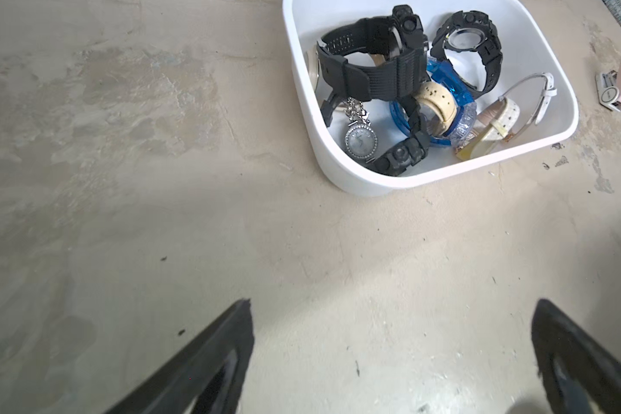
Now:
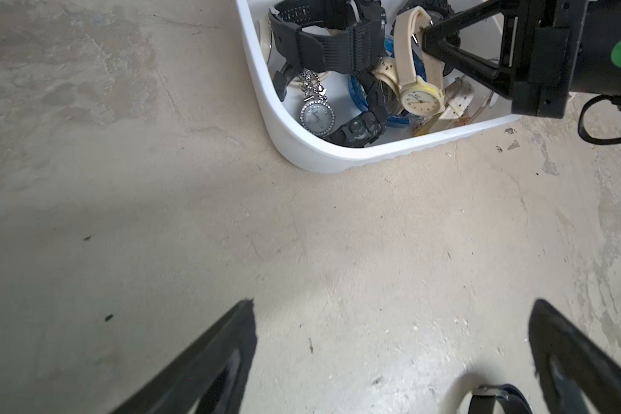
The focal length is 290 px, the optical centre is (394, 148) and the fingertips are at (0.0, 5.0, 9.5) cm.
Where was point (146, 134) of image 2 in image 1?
[211, 161]
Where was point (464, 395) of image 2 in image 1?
out of view
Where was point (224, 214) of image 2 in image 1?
[278, 236]
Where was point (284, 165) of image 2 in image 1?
[331, 188]
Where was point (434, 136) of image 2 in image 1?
[476, 160]
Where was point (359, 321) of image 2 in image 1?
[404, 346]
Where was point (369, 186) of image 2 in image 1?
[411, 208]
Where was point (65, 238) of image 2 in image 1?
[146, 258]
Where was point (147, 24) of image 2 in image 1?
[210, 61]
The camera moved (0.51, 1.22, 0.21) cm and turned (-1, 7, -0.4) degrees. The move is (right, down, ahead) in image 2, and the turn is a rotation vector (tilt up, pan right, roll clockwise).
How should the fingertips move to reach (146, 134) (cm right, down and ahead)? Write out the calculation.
Same point in image 1: (211, 161)
Lens distortion: small
With the camera's turn undone = (211, 161) rotated by (1, -7, 0.4) degrees = (157, 155)
Disparity in y = 155 − 134 = 21 px
Pixels from centre = 155 − 148 = 7 px
Depth = (focal length × move down − pixels from centre × move ahead) / disparity = (290 × 1.22 − 7 × 0.21) / 21 = (353.8 − 1.47) / 21 = 352.33 / 21 = 16.8 cm
Right of the camera = (x − centre x) × depth / focal length = (146 − 394) × 16.8 / 290 = -14.4 cm
Down from the camera = (y − centre y) × depth / focal length = (134 − 148) × 16.8 / 290 = -0.8 cm
Offset = (right, down, depth) − fingertips = (-14.4, -0.8, 16.8) − (0.0, 5.0, 9.5) = (-14.4, -5.8, 7.3) cm
Would closing now pinch that exact spot? no
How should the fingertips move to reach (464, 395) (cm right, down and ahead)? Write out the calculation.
Same point in image 1: out of view, so can't triangulate
Depth by eye ≈ 20.5 cm
Right of the camera ≈ 5.0 cm
Down from the camera ≈ 16.5 cm
Offset = (right, down, depth) − fingertips = (5.0, 16.5, 20.5) − (0.0, 5.0, 9.5) = (5.0, 11.5, 11.0) cm
Would closing now pinch that exact spot? no
